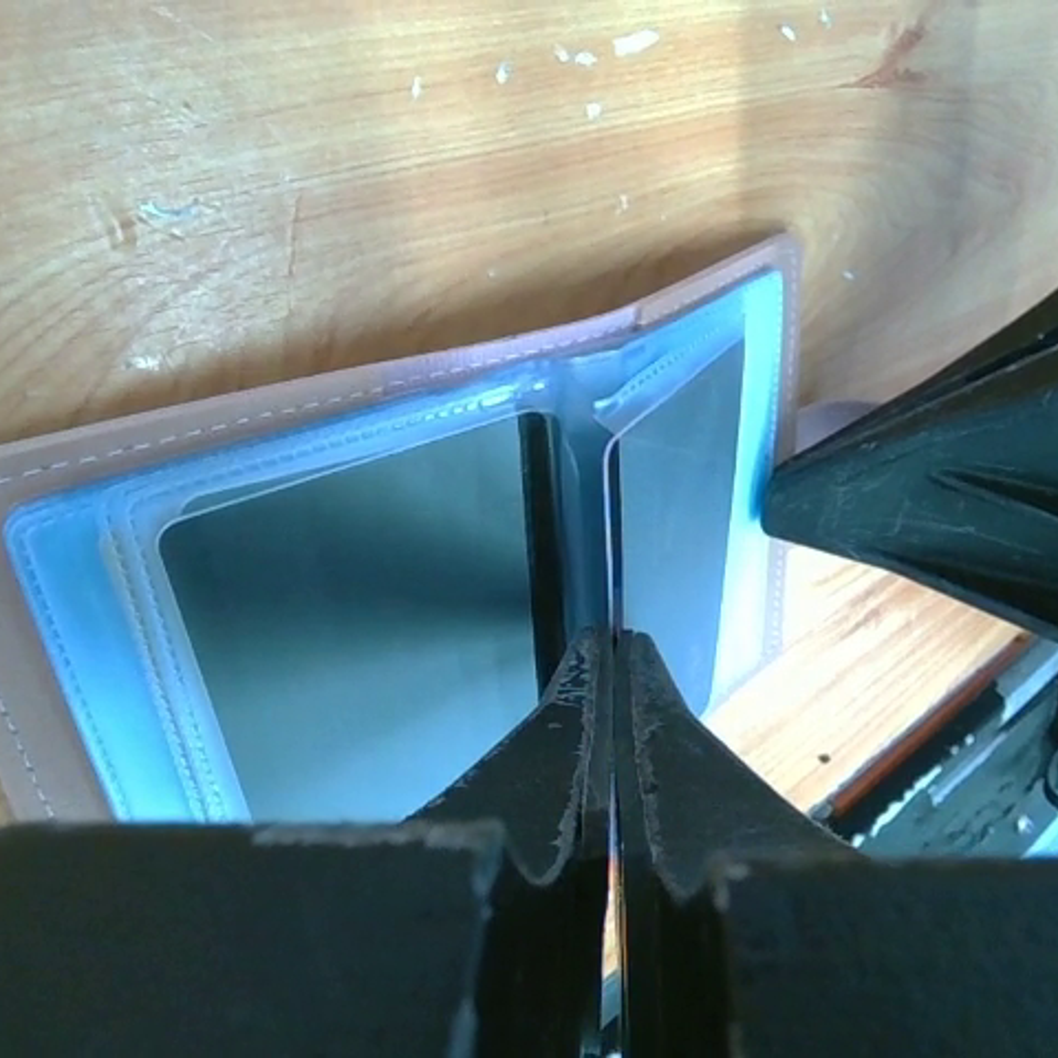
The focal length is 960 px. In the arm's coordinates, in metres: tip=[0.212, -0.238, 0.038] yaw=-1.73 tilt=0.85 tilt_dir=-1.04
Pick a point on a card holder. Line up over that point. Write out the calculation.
Card holder: pixel (258, 585)
Where the gripper would land: (530, 602)
Error right in the picture ≈ -0.045 m
Error up in the picture ≈ 0.016 m
Picture right, in the arm's axes = (cos(yaw), sin(yaw)) = (cos(-1.73), sin(-1.73)) = (-0.159, -0.987)
Picture up, in the arm's axes = (-sin(yaw), cos(yaw)) = (0.987, -0.159)
Move = error right × picture right + error up × picture up = -0.045 × (-0.159, -0.987) + 0.016 × (0.987, -0.159) = (0.023, 0.042) m
New position = tip + move = (0.212, -0.238) + (0.023, 0.042) = (0.235, -0.196) m
Distance to move = √(0.023² + 0.042²) = 0.048 m
Already lined up (within 0.02 m)? 0.048 ≥ 0.02, so no
